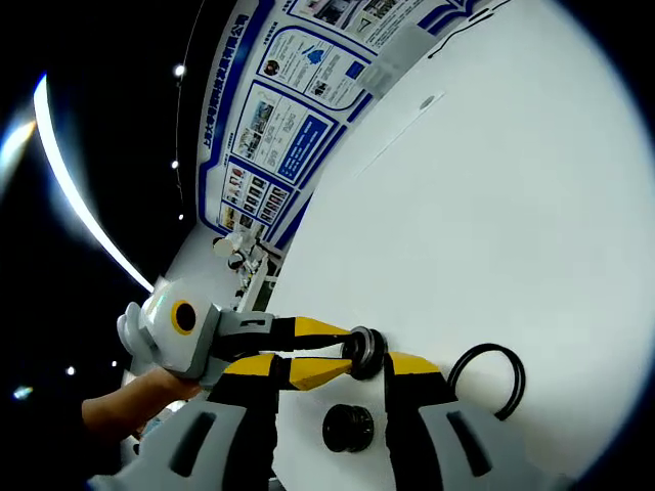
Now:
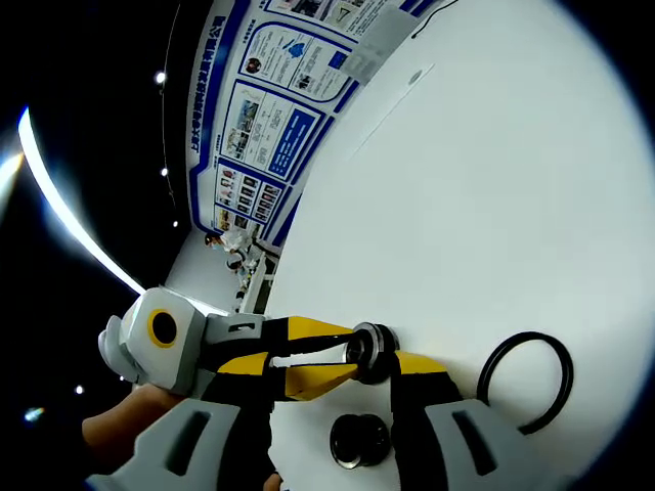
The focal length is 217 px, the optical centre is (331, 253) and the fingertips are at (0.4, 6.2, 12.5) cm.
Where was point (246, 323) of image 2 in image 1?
[256, 320]
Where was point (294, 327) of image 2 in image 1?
[300, 326]
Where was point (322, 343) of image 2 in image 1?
[323, 341]
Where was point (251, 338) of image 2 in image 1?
[261, 332]
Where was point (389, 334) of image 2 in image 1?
[380, 338]
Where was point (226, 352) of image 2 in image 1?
[237, 344]
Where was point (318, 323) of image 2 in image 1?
[321, 324]
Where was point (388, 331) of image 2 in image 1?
[379, 335]
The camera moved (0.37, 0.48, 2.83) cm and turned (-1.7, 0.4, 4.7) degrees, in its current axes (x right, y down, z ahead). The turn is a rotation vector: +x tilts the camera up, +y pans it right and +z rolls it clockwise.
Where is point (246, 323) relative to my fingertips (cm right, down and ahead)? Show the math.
In image 1: (256, 320)
Lens distortion: too large to triangulate
Depth by eye ≈ 15.9 cm
Right of the camera ≈ -6.9 cm
Down from the camera ≈ 5.7 cm
Offset = (right, down, depth) - fingertips = (-6.9, 5.7, 15.9) - (0.4, 6.2, 12.5) = (-7.3, -0.5, 3.4) cm
Between the fingers? no
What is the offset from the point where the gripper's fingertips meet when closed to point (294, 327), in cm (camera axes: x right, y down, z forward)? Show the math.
In image 1: (300, 326)
Lens distortion: small
Corrected for the turn = (300, 326) rotated by (1.7, -0.4, -4.7) degrees = (305, 321)
Disparity in x = 305 - 294 = 11 px
Pixels from centre = 305 - 331 = -26 px
Depth = (focal length × move right - pixels from centre × move ahead) / disparity = (217 × 0.37 - (-26) × 2.83) / 11 = (80.29 - (-73.58)) / 11 = 153.87 / 11 = 14.0 cm
Right of the camera ≈ -2.6 cm
Down from the camera ≈ 5.1 cm
Offset = (right, down, depth) - fingertips = (-2.6, 5.1, 14.0) - (0.4, 6.2, 12.5) = (-3.0, -1.1, 1.5) cm
Between the fingers? maybe
